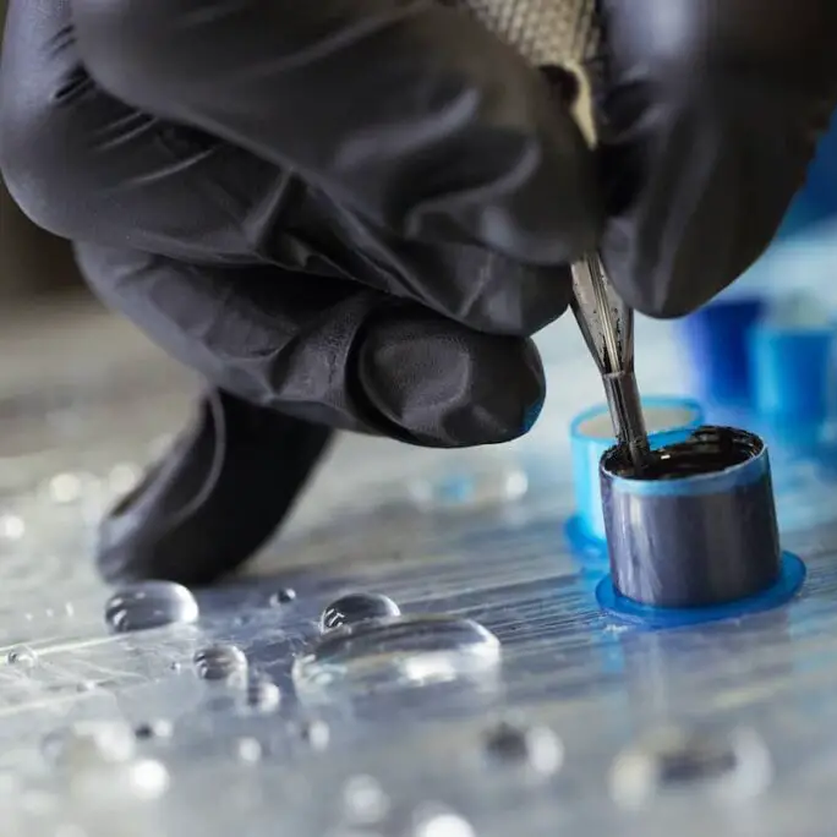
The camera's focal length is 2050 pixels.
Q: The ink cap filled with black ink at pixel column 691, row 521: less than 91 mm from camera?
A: No
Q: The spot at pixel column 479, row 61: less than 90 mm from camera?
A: No
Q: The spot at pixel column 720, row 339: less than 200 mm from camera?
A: No
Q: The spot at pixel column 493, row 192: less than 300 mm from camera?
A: Yes
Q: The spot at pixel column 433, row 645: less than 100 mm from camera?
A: No
